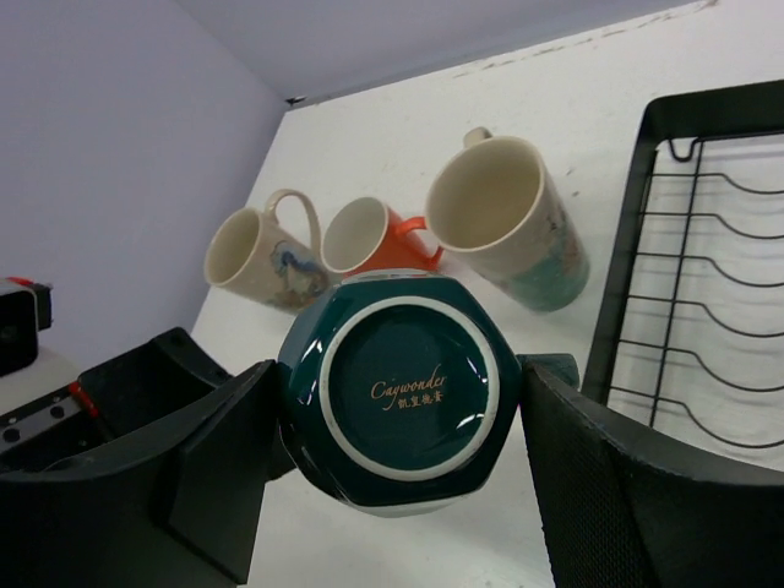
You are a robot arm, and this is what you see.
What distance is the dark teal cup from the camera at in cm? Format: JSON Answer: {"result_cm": 12}
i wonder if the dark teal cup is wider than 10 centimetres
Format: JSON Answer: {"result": false}
